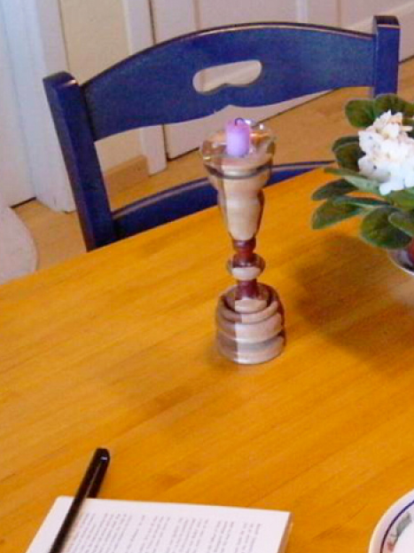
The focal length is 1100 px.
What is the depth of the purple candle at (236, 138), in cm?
109.3
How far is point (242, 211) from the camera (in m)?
1.15
